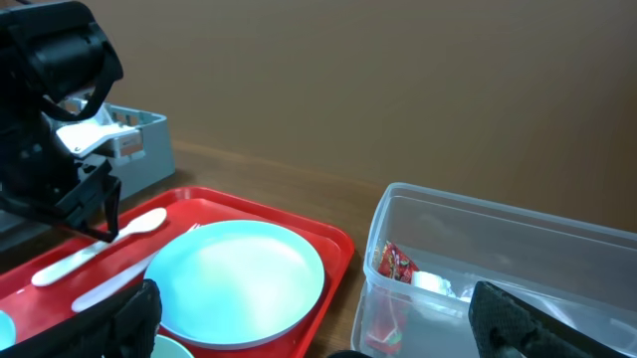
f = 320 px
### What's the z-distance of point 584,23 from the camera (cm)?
42.3 cm

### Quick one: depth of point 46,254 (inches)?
13.7 in

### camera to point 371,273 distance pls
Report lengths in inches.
9.4 in

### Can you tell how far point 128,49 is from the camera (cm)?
69.4 cm

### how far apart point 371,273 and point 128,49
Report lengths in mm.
727 mm

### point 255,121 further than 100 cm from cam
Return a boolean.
False

